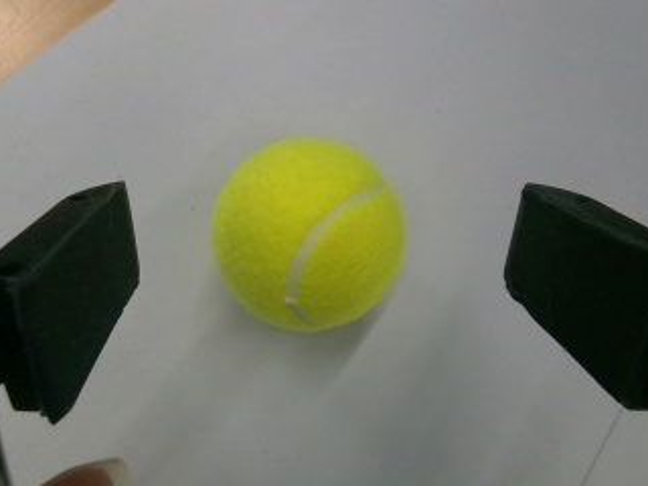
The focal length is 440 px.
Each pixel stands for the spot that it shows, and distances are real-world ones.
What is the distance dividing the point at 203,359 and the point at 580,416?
15.3 cm

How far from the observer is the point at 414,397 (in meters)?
0.176

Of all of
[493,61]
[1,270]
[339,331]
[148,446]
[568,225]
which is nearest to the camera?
[1,270]

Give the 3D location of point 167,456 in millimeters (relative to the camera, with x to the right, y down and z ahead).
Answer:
(-57, 77, 154)

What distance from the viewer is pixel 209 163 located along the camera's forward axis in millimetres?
195

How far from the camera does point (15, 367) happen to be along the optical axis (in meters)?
0.064

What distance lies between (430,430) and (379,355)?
0.111ft

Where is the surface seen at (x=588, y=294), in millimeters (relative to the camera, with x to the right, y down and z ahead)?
(46, 9, 80)

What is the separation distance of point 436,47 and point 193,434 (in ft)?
0.719

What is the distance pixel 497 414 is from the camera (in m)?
0.179

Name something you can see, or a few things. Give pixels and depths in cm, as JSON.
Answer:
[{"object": "ball", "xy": [306, 235], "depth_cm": 12.5}]

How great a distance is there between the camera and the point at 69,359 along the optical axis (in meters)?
0.071

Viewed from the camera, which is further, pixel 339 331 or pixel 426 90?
pixel 426 90

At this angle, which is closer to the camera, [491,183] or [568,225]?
[568,225]

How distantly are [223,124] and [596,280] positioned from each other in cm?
16.7

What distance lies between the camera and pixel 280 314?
138mm

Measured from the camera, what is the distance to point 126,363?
0.531 ft

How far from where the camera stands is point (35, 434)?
0.149 meters
